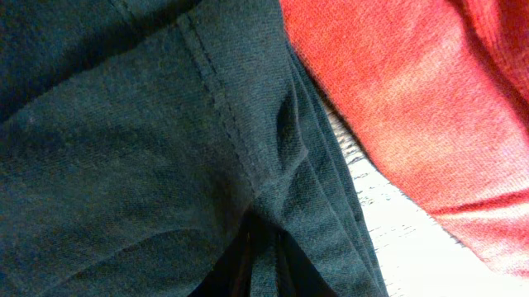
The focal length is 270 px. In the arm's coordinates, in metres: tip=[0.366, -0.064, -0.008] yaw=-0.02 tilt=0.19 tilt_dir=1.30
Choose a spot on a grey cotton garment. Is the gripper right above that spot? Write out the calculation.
Grey cotton garment: pixel (175, 178)
Where the gripper would land: (261, 246)
Error right in the image ≈ -0.028 m
Error up in the image ≈ 0.025 m
Image right, in the arm's axes = (cos(yaw), sin(yaw)) = (cos(-0.02), sin(-0.02)) = (1.000, -0.020)
Image up, in the arm's axes = (-sin(yaw), cos(yaw)) = (0.020, 1.000)
Move = error right * image right + error up * image up = -0.028 * (1.000, -0.020) + 0.025 * (0.020, 1.000) = (-0.028, 0.026) m
Target = tip + move = (0.366, -0.064) + (-0.028, 0.026) = (0.338, -0.038) m
Length of the move = sqrt((-0.028)^2 + 0.026^2) = 0.038 m
Lined up (within 0.02 m)? 0.038 >= 0.02, so no
